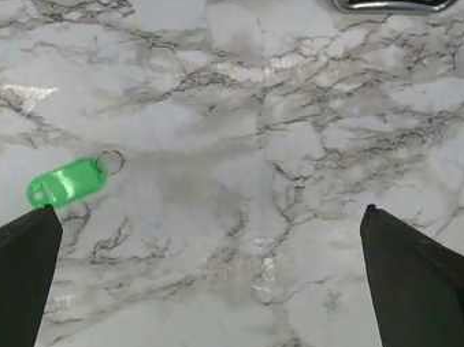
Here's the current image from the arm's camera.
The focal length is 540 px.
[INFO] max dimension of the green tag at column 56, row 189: 4.9 cm
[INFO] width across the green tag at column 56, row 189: 2.2 cm
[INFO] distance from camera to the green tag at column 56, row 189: 33.0 cm
